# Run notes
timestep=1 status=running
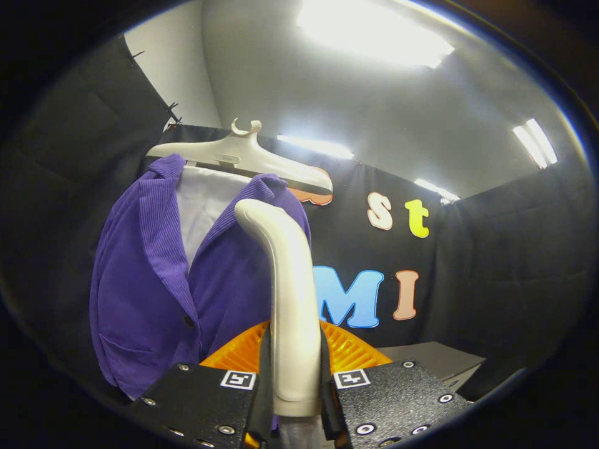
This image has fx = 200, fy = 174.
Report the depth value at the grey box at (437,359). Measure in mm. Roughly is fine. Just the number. 389
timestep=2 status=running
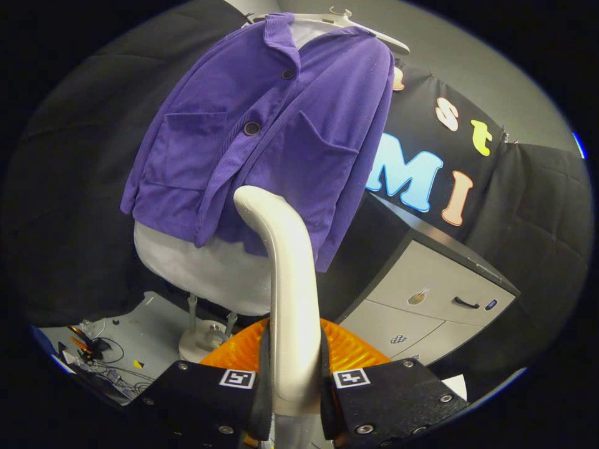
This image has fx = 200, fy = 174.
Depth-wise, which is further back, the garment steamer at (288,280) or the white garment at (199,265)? white garment
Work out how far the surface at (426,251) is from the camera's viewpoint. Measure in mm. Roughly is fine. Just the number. 261
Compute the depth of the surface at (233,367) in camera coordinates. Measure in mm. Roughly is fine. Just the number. 67
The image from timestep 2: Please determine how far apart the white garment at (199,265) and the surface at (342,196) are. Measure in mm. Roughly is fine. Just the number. 244
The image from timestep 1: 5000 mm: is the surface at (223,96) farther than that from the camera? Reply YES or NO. NO
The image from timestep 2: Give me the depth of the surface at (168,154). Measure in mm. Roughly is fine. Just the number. 240
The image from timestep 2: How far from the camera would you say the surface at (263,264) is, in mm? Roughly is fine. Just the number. 274
